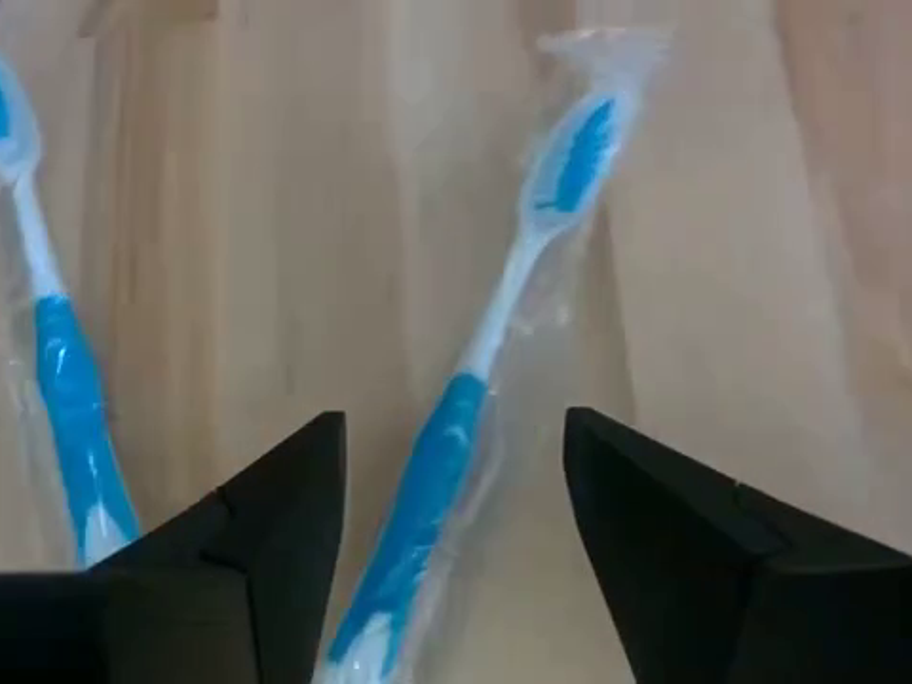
1. how far ahead of the gripper tips is the toothbrush at <4, 132> along its axis
Round it.
6 cm
2. How much do the fingers need to go left or right to get in line with the toothbrush at <4, 132>? Round it.
11 cm to the left
3. In the gripper's own coordinates, how far up or down is the toothbrush at <4, 132> from its approach axis? Round it.
5 cm up
